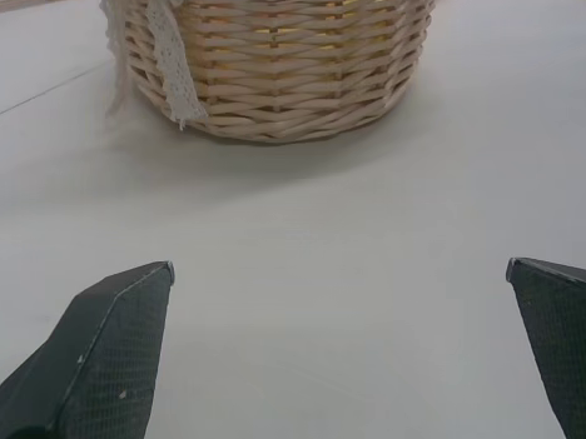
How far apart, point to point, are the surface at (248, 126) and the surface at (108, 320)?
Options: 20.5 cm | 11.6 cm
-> 20.5 cm
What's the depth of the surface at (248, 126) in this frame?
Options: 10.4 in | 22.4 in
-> 10.4 in
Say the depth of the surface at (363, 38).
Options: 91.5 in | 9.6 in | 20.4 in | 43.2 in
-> 9.6 in
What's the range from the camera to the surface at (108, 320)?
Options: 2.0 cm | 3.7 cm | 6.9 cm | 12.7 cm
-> 6.9 cm
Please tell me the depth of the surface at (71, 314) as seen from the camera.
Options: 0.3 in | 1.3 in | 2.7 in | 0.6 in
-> 2.7 in
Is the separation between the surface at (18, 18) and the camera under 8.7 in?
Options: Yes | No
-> No
